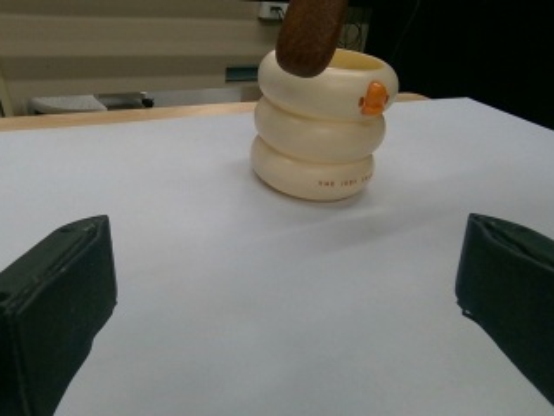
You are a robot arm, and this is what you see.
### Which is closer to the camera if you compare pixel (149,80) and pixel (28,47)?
pixel (28,47)

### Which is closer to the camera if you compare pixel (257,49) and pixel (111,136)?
pixel (111,136)

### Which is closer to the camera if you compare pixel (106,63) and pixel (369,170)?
pixel (369,170)

